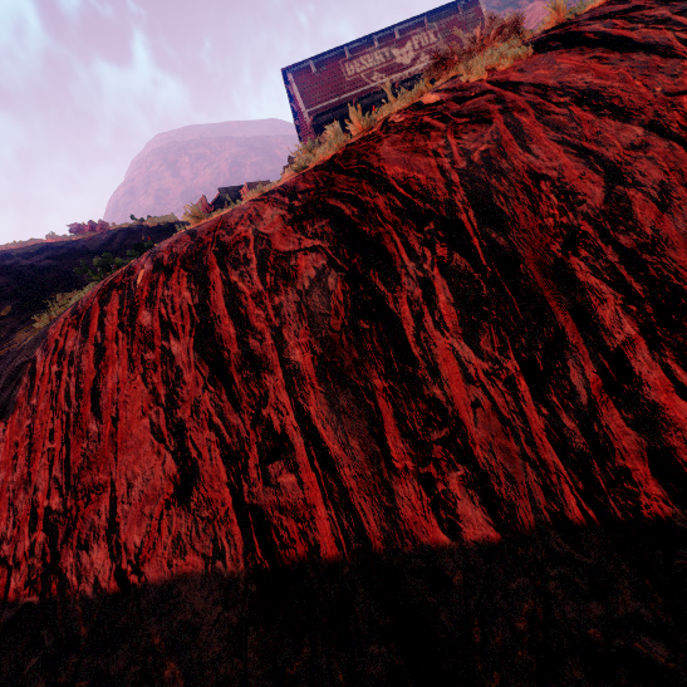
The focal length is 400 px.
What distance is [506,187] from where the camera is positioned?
2.93 m

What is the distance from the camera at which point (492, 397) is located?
105 inches

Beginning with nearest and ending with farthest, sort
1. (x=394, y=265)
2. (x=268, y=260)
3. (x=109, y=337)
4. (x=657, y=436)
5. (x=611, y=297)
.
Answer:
1. (x=657, y=436)
2. (x=611, y=297)
3. (x=394, y=265)
4. (x=268, y=260)
5. (x=109, y=337)

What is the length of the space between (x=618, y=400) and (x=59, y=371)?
5.16m

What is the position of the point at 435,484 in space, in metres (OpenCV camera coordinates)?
(0.61, 0.92, 2.68)

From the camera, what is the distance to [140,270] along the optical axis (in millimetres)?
4413

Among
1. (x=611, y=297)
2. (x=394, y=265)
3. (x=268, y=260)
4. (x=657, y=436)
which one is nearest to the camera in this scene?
(x=657, y=436)

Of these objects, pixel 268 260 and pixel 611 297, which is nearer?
pixel 611 297

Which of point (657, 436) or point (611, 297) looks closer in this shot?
point (657, 436)

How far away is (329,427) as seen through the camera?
291cm

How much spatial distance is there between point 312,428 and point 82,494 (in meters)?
2.27

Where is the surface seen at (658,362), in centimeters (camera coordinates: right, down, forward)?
(193, 11, 240)

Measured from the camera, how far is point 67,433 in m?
4.02

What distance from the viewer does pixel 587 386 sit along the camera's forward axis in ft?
8.28

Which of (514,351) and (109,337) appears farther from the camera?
(109,337)

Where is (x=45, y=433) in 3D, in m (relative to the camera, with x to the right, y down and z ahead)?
(-2.98, 0.90, 4.19)

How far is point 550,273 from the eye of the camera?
108 inches

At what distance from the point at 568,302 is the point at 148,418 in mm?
3453

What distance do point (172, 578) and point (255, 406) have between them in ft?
4.38

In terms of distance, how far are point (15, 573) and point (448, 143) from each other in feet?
17.6

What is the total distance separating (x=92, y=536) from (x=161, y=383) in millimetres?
1332

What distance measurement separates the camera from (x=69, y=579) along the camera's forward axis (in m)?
3.39

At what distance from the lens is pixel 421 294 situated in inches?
117
